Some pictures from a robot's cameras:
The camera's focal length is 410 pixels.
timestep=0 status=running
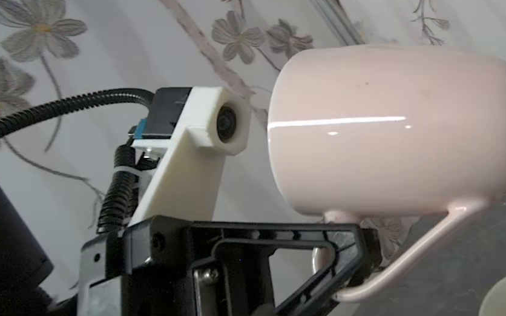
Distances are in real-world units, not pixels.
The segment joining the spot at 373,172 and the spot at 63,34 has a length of 28 inches.
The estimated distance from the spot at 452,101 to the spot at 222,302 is 5 inches.
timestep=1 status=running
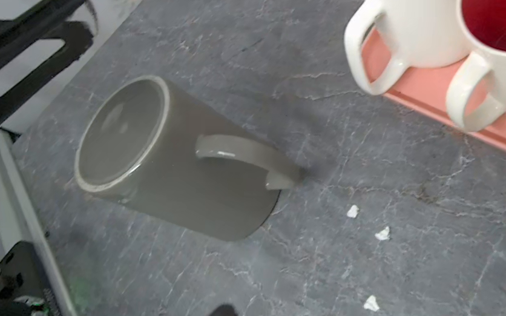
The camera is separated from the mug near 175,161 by 11 inches.
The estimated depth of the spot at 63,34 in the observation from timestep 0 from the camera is 30 inches.
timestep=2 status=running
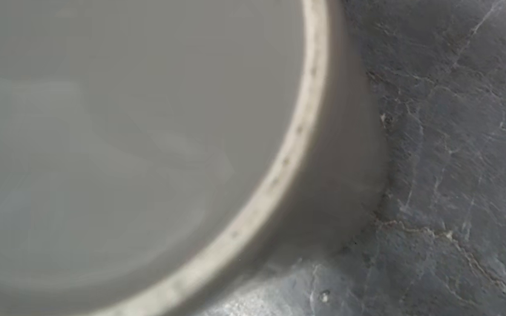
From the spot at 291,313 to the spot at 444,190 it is 3 inches.
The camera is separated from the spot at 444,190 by 6 inches.
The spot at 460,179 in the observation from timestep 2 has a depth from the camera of 6 inches.
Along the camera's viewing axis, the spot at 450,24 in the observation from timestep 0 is 26 inches out.
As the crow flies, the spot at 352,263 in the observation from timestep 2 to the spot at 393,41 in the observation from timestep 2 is 3 inches.
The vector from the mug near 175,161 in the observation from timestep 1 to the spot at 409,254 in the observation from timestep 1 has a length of 6 inches.
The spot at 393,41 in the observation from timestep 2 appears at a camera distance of 7 inches.
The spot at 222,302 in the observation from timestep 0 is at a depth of 8 inches.
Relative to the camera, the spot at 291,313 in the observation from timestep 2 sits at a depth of 7 inches.
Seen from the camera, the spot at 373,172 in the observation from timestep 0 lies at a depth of 6 inches.
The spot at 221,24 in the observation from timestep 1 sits 20 inches from the camera.
